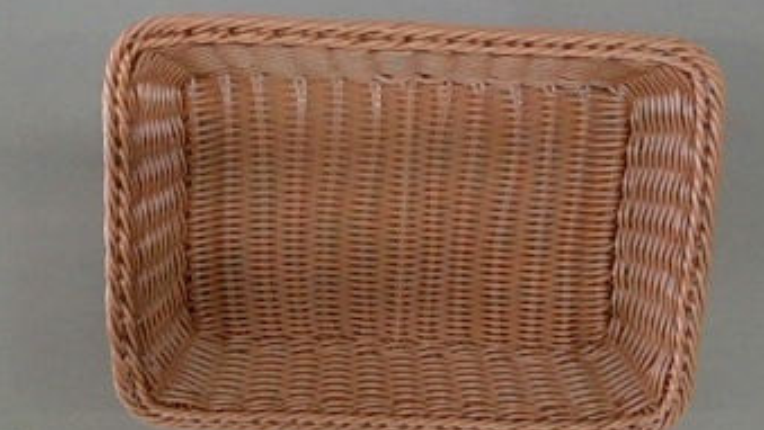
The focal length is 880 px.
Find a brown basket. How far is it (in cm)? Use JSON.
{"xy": [384, 226], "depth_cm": 54.4}
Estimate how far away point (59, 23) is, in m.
0.53
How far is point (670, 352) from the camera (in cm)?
51.1
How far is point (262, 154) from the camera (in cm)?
53.5
